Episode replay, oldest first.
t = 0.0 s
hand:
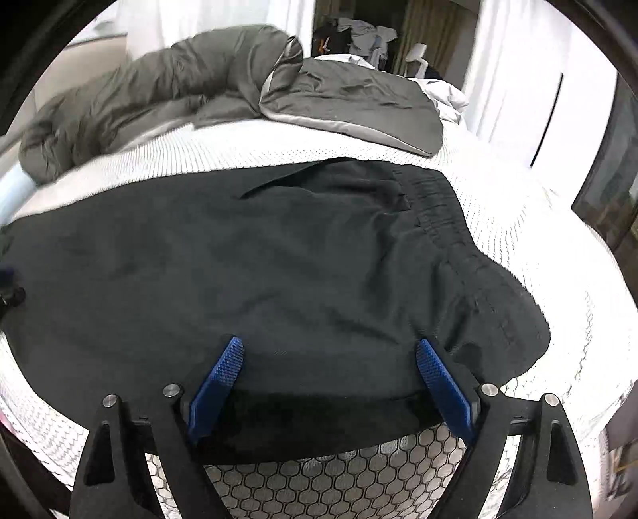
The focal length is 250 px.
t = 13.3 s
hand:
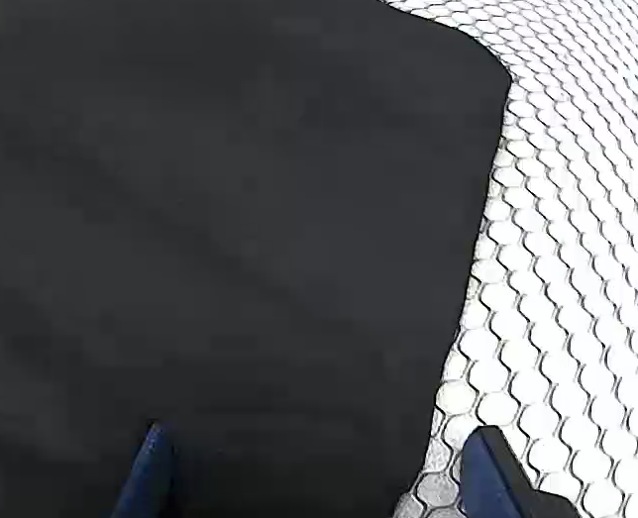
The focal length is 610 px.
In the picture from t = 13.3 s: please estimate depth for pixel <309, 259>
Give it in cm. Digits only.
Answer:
17.2
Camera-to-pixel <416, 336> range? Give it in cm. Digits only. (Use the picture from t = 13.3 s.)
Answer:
16.0
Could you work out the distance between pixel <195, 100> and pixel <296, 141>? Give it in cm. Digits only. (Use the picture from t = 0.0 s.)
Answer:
50.9
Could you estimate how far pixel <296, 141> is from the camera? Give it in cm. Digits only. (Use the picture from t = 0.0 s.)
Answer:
48.7
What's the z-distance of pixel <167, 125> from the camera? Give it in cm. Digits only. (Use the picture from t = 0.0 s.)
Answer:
53.7
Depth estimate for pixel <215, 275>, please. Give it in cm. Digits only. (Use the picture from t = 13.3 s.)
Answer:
16.8
